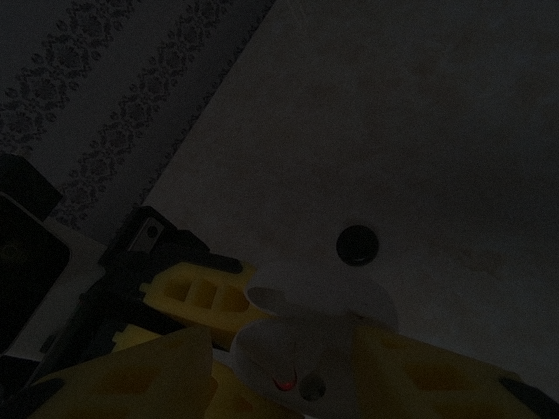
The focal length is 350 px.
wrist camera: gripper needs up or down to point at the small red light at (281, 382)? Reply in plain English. From the wrist cam's viewpoint, getting the tool on the small red light at (281, 382) means going down.
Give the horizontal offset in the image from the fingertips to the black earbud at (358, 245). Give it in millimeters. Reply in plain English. Centering the tool tip on the black earbud at (358, 245) calls for a sideways translation of 91 mm to the right.
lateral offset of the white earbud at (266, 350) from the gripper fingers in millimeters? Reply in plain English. In the left-right direction, the white earbud at (266, 350) is displaced from the claw by 4 mm to the left.
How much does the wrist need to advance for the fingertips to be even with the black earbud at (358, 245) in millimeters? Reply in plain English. Depth-wise, along the approach, the black earbud at (358, 245) lies in front of the fingers by 269 mm.
